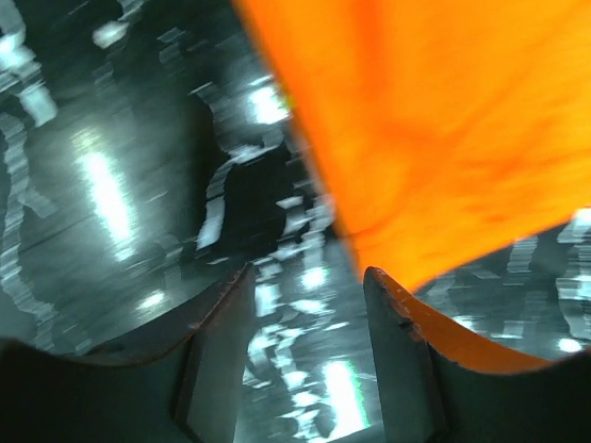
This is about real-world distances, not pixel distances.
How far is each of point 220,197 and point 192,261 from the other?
0.092ft

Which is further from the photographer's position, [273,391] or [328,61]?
[273,391]

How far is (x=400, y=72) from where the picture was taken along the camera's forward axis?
0.150m

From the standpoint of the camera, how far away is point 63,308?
160 mm

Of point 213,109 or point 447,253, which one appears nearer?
point 213,109

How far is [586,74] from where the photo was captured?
0.166 meters

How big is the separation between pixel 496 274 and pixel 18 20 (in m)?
0.214

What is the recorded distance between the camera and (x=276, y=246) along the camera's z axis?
17.0 cm

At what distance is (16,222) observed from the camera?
0.486 feet

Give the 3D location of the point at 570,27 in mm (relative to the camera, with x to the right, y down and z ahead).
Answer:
(108, -77, 158)

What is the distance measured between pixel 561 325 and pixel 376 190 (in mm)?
142

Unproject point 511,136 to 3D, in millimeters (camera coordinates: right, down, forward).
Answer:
(89, -35, 166)

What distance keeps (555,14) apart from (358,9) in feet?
0.266

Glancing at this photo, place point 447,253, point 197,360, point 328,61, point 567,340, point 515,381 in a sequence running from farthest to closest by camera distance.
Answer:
1. point 567,340
2. point 447,253
3. point 328,61
4. point 197,360
5. point 515,381

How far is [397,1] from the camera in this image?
5.59 inches

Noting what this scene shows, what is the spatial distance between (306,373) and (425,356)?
12.4cm

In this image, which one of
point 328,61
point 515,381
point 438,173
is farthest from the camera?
point 438,173

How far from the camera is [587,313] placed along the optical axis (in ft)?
0.714

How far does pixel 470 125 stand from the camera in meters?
0.162

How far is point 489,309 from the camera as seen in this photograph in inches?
7.96

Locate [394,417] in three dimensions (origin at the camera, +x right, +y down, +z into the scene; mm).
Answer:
(25, 49, 102)

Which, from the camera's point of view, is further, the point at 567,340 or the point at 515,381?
the point at 567,340

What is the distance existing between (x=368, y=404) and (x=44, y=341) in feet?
0.480
